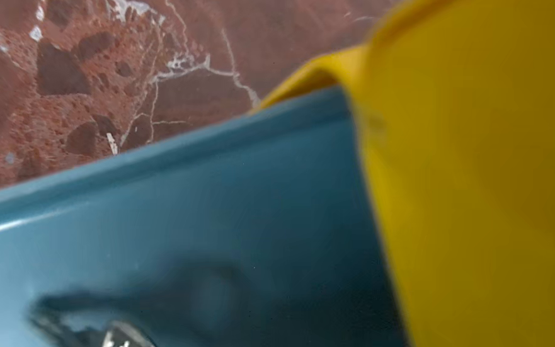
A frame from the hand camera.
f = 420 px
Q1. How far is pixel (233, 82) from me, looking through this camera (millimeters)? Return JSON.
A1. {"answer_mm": 224}

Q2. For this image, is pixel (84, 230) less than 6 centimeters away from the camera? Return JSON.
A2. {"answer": false}

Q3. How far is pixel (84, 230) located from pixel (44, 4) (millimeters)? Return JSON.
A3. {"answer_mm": 130}

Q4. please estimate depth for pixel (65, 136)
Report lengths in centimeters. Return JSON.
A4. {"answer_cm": 18.8}

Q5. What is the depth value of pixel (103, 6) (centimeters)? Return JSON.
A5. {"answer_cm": 20.1}

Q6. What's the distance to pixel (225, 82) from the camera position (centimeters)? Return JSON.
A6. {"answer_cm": 22.2}

